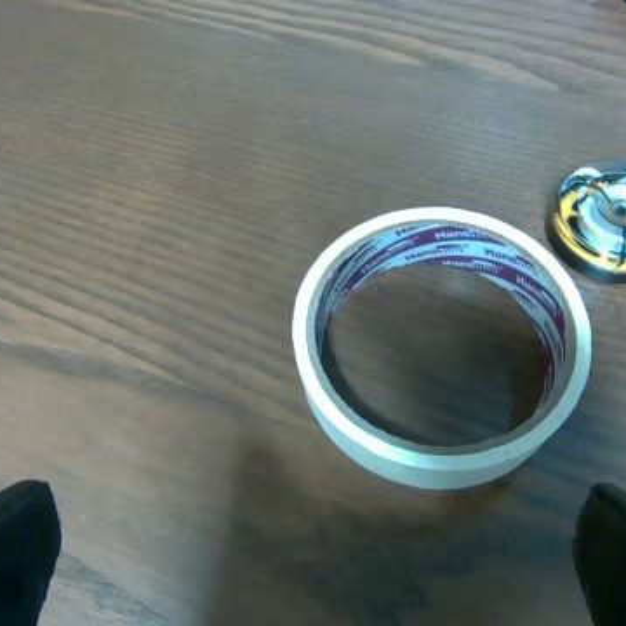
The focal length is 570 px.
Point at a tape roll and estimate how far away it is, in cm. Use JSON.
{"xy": [437, 235], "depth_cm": 19.7}
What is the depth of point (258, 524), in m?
0.173
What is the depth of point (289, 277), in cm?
21.5
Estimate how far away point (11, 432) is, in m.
0.195
